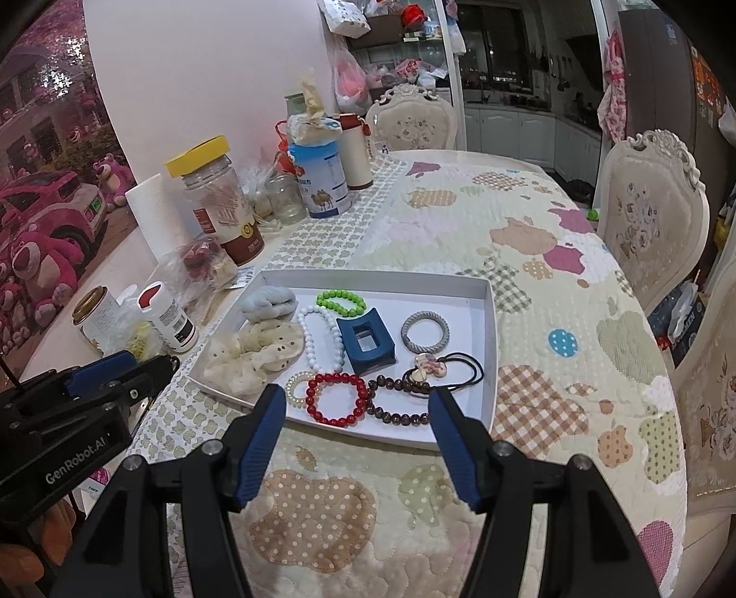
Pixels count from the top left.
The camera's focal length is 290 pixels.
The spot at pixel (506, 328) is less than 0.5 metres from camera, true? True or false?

True

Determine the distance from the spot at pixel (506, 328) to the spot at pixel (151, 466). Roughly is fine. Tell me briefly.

That's roughly 0.34 metres.

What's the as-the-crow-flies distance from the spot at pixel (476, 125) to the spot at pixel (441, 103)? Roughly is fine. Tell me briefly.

roughly 1.77 metres

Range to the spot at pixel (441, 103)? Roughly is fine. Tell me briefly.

The camera is 1.22 metres from the spot at pixel (441, 103).

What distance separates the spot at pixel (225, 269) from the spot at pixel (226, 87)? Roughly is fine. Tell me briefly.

Around 0.54 metres.

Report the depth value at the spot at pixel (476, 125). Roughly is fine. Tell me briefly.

I'd say 2.56 metres.

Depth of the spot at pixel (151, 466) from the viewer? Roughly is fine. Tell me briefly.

Maybe 0.06 metres.

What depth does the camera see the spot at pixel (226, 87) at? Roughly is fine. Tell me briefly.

Its depth is about 0.55 metres.

